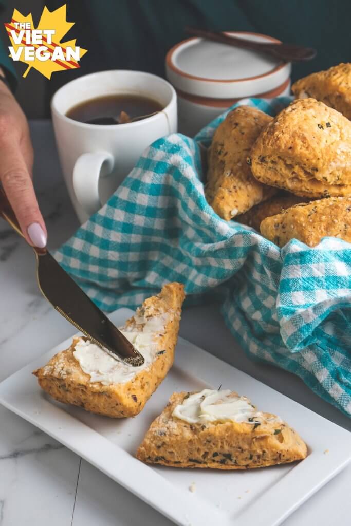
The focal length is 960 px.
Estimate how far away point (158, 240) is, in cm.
66.5
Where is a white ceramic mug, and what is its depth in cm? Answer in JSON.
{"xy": [107, 143], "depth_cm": 66.3}
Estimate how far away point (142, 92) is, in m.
0.716
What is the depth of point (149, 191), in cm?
64.6
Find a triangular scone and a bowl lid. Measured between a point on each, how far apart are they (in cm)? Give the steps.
Triangular scone: pixel (218, 433), depth ≈ 53.9 cm
Bowl lid: pixel (223, 67), depth ≈ 74.1 cm
Gap in the image plane ≈ 24.7 cm
Depth gap = 74.1 − 53.9 = 20.2 cm
Distance = √(gap in the image plane² + depth gap²) = √(24.7² + 20.2²) = 31.9 cm
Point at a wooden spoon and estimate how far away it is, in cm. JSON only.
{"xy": [258, 46], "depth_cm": 75.6}
